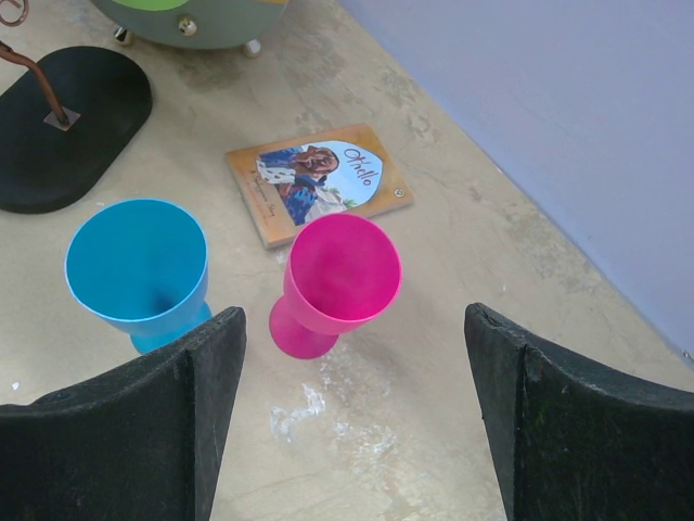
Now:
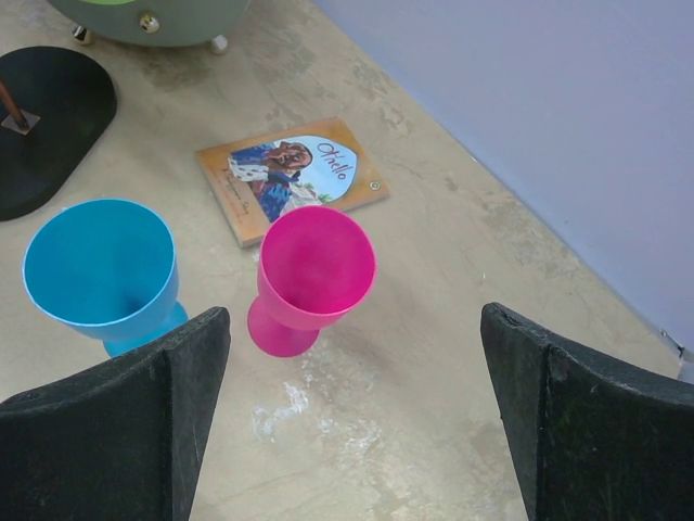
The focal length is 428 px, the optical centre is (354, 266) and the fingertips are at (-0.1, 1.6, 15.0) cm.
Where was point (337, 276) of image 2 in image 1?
[363, 282]
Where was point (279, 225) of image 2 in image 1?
[308, 230]
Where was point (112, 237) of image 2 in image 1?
[147, 235]
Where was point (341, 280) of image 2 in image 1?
[366, 287]
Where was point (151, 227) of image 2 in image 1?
[185, 227]
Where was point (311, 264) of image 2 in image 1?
[337, 270]
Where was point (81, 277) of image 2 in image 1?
[117, 273]
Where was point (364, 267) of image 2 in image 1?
[389, 276]
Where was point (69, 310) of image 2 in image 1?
[105, 305]
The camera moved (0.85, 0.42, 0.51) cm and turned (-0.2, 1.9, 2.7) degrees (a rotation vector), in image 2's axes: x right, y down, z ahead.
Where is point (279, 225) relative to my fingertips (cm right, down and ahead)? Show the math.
Same point in image 1: (308, 230)
Lens distortion: small
Corrected for the turn = (308, 230) rotated by (0.2, -1.9, -2.7) degrees = (292, 231)
Shift in x = 292 - 279 = 13 px
Pixels from centre = 292 - 354 = -62 px
Depth = (focal length * move right - pixels from centre * move ahead) / shift = (428 * 0.85 - (-62) * 0.51) / 13 = (363.8 - (-31.62)) / 13 = 395.42 / 13 = 30.4 cm
Right of the camera = (x - centre x) * depth / focal length = (279 - 354) * 30.4 / 428 = -5.3 cm
Down from the camera = (y - centre y) * depth / focal length = (225 - 266) * 30.4 / 428 = -2.9 cm
Offset = (right, down, depth) - fingertips = (-5.3, -2.9, 30.4) - (-0.1, 1.6, 15.0) = (-5.2, -4.5, 15.4) cm
Would the fingertips close on that exact spot? no
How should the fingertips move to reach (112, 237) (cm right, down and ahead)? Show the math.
Same point in image 1: (147, 235)
Lens distortion: small
Corrected for the turn = (147, 235) rotated by (0.2, -1.9, -2.7) degrees = (128, 243)
Shift in x = 128 - 112 = 16 px
Pixels from centre = 128 - 354 = -226 px
Depth = (focal length * move right - pixels from centre * move ahead) / shift = (428 * 0.85 - (-226) * 0.51) / 16 = (363.8 - (-115.26)) / 16 = 479.06 / 16 = 29.9 cm
Right of the camera ≈ -17.1 cm
Down from the camera ≈ -2.1 cm
Offset = (right, down, depth) - fingertips = (-17.1, -2.1, 29.9) - (-0.1, 1.6, 15.0) = (-17.0, -3.7, 14.9) cm
Would the fingertips close on that exact spot? no
